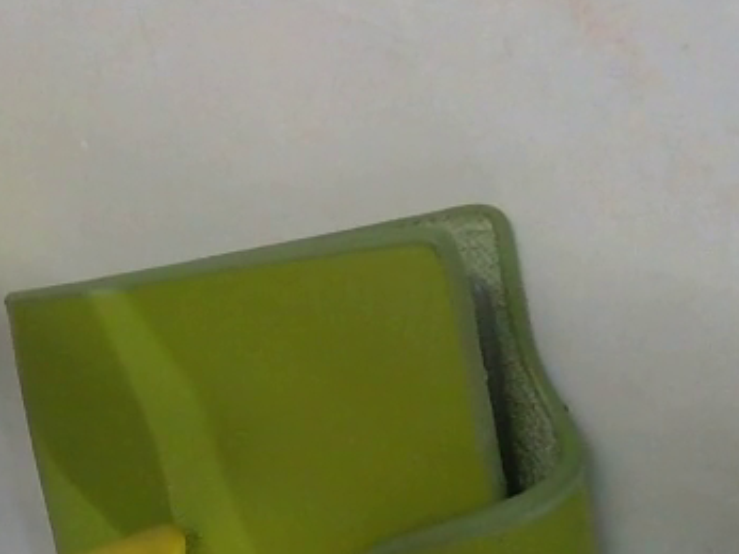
how far is it the spot at pixel 250,3 to the card holder at 258,408
The distance of the spot at pixel 250,3 from the card holder at 258,408 is about 5.2 centimetres.
What depth would a depth sensor at the camera report for the spot at pixel 250,3?
The spot at pixel 250,3 has a depth from the camera of 10.9 centimetres.
How far does the spot at pixel 661,226 sit from the spot at pixel 248,412?
The 3D distance between the spot at pixel 248,412 and the spot at pixel 661,226 comes to 5.0 centimetres.
please estimate depth for the card holder at 258,408
From the lens, the card holder at 258,408 is about 9.8 centimetres away.
Any idea how far the spot at pixel 646,62 is from the spot at pixel 196,312?
A string stretched from the spot at pixel 646,62 to the spot at pixel 196,312 would measure 5.6 centimetres.
Work out how far the spot at pixel 196,312 is from the camera's viewpoint.
The scene depth at the spot at pixel 196,312 is 9.9 centimetres.
